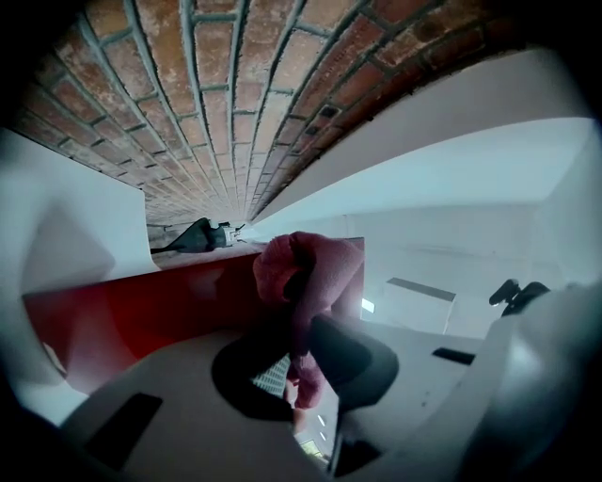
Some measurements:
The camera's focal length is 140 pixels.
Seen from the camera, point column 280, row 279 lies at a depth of ten centimetres.
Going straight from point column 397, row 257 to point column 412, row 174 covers two hundred one centimetres.
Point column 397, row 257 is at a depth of one hundred eighty-five centimetres.
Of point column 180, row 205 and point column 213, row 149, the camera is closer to point column 213, row 149.
